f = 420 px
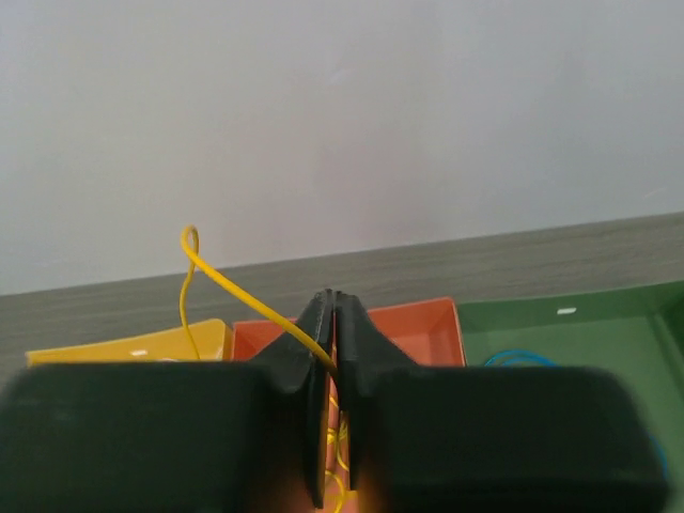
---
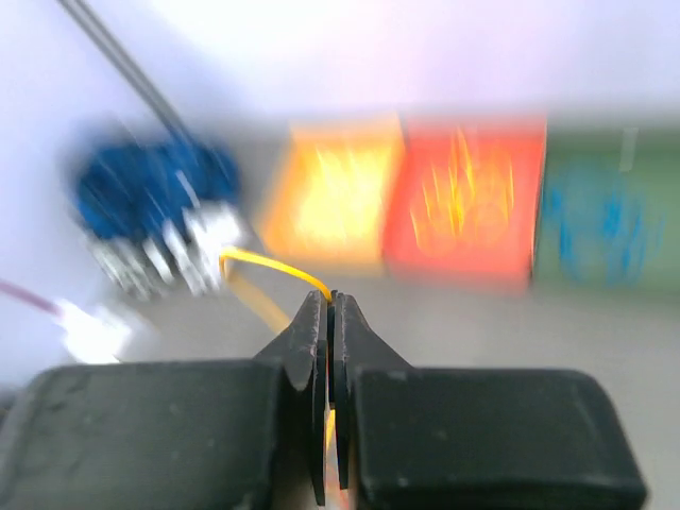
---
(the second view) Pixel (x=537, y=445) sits 3 centimeters from the camera.
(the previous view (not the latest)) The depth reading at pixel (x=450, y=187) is 37 centimeters.
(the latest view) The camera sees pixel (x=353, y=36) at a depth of 61 centimeters.
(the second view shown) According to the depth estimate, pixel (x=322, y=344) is 9 centimeters from the camera.
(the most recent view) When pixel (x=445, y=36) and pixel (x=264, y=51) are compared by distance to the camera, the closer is pixel (x=445, y=36).
